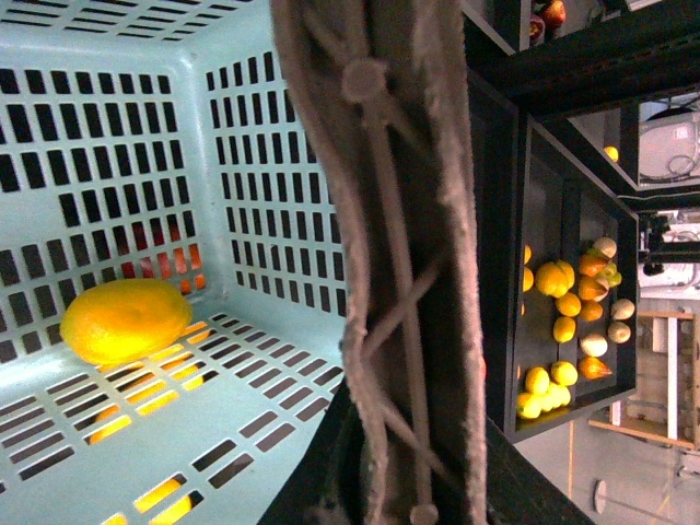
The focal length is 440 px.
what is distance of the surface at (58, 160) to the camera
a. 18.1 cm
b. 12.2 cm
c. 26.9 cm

c

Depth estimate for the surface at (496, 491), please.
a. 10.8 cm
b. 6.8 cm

b

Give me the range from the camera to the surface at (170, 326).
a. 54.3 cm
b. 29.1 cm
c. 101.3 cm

b

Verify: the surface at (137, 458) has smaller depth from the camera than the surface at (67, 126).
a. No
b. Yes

b

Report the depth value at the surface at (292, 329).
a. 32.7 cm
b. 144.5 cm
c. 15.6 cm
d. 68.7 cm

a

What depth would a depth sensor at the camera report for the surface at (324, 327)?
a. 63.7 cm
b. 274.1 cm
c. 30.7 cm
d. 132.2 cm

c

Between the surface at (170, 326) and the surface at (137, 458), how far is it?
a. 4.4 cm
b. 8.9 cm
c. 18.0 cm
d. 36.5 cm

b

